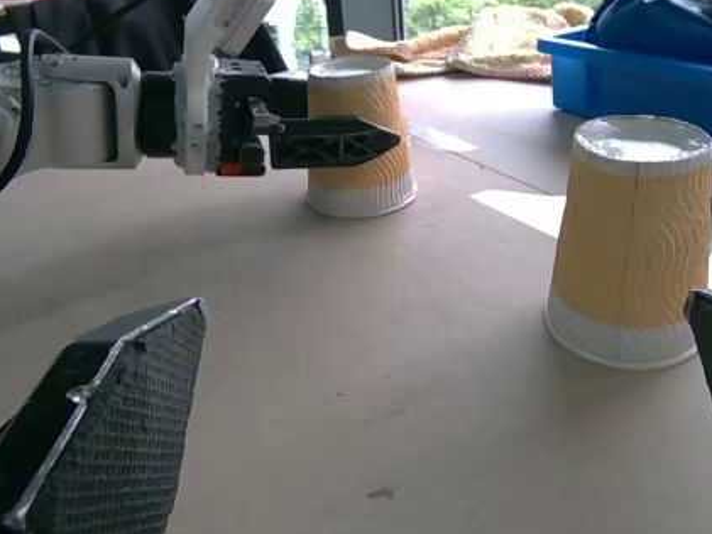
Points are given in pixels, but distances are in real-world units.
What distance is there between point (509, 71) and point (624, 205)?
0.46m

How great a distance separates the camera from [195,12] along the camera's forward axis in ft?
1.14

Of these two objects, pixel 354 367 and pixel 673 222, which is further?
pixel 354 367

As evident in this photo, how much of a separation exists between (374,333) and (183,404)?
0.701 feet

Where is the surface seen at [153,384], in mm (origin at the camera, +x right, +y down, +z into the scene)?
(-25, 14, 83)

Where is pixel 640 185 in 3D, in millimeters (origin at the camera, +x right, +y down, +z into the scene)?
(105, -30, 241)

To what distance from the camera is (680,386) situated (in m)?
0.25

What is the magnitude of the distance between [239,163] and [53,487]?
0.34 m

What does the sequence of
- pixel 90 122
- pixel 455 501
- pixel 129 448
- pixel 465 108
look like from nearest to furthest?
pixel 129 448, pixel 455 501, pixel 90 122, pixel 465 108

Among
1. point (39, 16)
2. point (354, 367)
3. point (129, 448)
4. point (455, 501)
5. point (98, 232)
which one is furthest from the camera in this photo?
point (39, 16)

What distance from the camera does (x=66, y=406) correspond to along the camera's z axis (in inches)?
2.66

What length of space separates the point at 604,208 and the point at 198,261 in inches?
8.73

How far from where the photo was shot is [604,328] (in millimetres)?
268

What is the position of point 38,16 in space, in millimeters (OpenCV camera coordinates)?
(-514, -407, 1080)

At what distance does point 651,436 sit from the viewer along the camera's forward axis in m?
0.23

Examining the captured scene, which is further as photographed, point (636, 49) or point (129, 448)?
point (636, 49)

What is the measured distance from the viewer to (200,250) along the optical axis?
1.272ft

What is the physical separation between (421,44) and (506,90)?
0.15 m

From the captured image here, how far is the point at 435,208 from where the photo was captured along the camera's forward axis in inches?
16.33

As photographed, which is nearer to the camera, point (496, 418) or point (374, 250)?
point (496, 418)

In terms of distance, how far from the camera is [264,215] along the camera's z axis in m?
0.42

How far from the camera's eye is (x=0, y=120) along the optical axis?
0.33 meters

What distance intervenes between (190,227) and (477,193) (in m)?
0.18
